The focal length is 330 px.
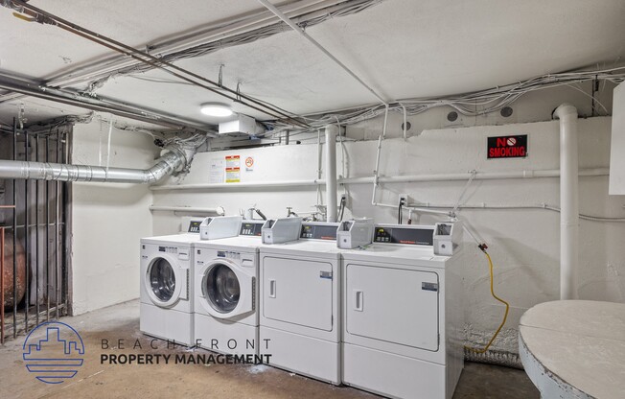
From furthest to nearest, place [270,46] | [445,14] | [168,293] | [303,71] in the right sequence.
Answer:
[168,293] → [303,71] → [270,46] → [445,14]

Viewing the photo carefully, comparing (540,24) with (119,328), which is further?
(119,328)

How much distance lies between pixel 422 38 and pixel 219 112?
7.39 ft

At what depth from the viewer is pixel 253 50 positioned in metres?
2.21

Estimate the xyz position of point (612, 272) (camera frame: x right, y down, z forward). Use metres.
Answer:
(2.32, 0.57, 2.54)

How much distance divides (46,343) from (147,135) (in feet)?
9.31

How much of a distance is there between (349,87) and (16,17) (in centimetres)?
226

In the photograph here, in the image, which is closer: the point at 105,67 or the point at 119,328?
the point at 105,67

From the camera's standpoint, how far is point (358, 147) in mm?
3520

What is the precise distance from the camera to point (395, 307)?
2262mm

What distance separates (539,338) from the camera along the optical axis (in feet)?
4.99

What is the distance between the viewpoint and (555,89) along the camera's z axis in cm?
276

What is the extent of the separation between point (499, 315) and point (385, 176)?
5.30 feet

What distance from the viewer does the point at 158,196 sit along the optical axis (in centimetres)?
489

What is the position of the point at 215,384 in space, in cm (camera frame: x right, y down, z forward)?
(-75, 142, 252)

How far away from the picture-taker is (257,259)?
110 inches

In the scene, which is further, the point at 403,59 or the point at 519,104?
the point at 519,104

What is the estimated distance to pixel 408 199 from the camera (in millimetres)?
3244

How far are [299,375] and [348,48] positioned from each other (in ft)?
8.13

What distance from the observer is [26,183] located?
3549mm

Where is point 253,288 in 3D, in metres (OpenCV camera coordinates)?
(-0.50, 0.75, 2.78)

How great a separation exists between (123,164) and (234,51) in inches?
121

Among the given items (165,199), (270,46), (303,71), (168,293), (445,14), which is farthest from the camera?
(165,199)
